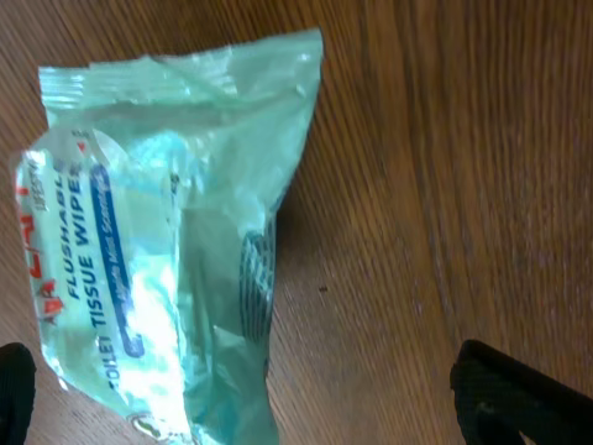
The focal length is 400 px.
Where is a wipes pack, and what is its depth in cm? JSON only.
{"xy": [153, 174], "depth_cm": 7.6}
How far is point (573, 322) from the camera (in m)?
0.159
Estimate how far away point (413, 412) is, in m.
0.176
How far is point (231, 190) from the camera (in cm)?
8.4
